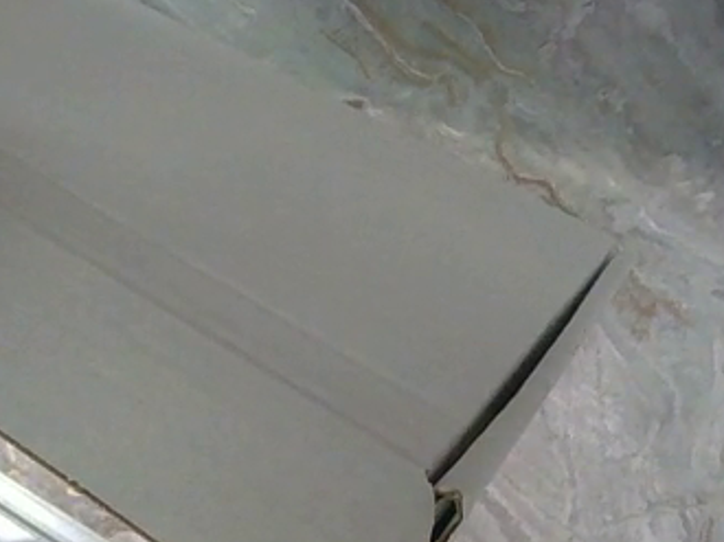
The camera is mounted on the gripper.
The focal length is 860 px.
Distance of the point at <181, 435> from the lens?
9.3 centimetres.

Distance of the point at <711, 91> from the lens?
21.0 centimetres.

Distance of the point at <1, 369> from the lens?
9.4 centimetres.

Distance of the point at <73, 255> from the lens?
11.4 centimetres.

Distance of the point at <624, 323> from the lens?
23.4 centimetres.

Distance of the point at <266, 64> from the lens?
24.8 centimetres.

